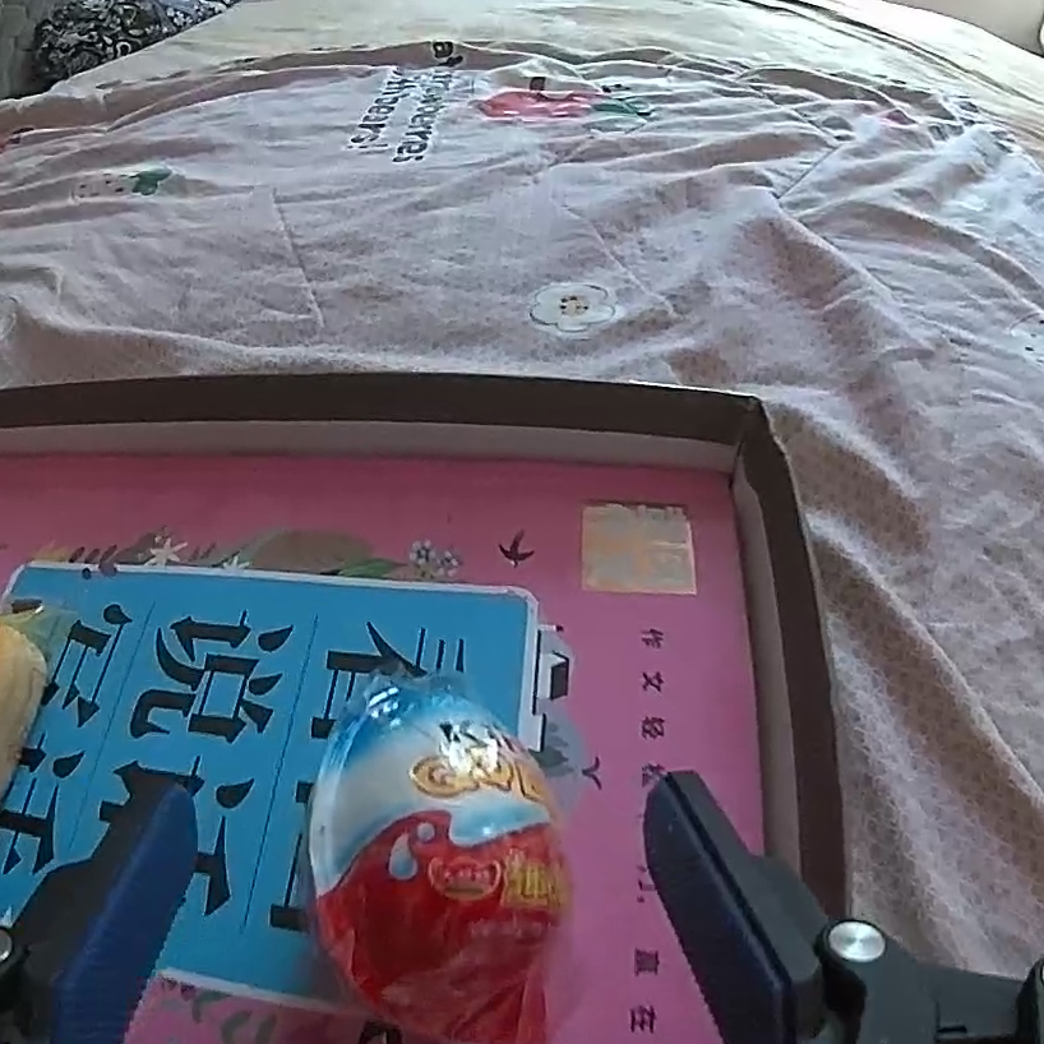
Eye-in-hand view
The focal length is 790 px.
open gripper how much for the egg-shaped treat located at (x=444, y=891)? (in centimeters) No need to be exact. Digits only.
4
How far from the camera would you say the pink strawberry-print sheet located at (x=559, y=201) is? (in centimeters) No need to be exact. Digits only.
33
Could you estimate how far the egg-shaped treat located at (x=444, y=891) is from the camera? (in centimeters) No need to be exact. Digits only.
12
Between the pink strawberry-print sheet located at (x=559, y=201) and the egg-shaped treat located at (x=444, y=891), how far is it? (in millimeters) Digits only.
315
